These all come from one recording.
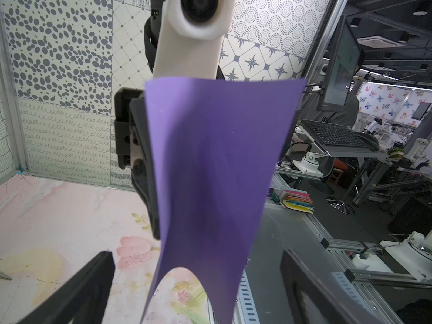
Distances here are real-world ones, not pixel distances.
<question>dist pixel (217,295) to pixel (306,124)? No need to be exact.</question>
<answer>742mm</answer>
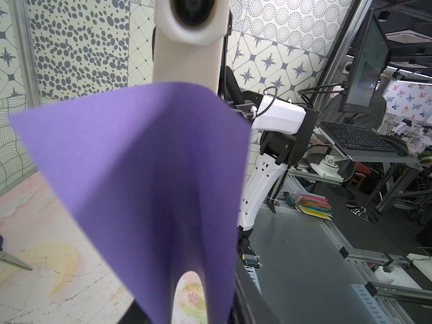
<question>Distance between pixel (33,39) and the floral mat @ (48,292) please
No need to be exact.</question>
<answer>730mm</answer>
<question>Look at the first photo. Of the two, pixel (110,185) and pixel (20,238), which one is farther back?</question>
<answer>Pixel (110,185)</answer>
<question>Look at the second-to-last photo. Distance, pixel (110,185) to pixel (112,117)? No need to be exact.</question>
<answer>302mm</answer>
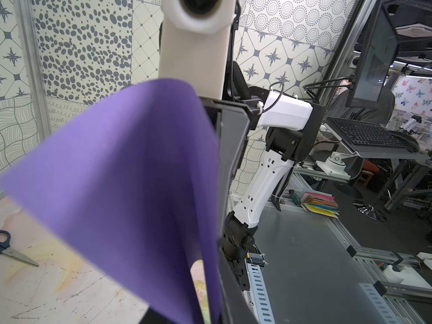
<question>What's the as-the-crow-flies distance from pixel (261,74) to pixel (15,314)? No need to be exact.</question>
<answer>872mm</answer>
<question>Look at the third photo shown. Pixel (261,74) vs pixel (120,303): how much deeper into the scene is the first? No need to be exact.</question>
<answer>255mm</answer>
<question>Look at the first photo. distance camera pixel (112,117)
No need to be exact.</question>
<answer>658mm</answer>
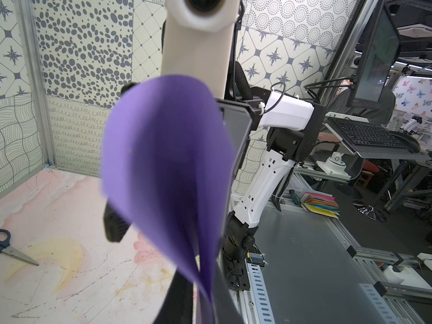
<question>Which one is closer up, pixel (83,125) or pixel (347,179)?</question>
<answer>Pixel (83,125)</answer>
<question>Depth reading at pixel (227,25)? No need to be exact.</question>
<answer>94mm</answer>
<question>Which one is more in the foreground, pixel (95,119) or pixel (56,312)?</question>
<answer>Pixel (56,312)</answer>
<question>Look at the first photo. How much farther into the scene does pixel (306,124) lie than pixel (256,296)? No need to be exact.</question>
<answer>195mm</answer>
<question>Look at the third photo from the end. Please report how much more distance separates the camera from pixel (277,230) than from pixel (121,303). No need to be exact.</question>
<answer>359mm</answer>
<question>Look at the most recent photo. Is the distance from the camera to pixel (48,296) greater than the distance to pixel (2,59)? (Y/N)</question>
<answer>N</answer>
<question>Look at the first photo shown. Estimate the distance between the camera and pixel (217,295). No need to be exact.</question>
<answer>96mm</answer>
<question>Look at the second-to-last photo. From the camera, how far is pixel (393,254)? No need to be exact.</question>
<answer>762mm</answer>
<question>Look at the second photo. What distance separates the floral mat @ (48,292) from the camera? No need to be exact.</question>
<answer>378mm</answer>
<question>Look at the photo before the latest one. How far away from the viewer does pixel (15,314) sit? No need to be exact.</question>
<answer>331mm</answer>
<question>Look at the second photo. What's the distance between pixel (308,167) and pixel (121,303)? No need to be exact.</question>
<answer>1352mm</answer>
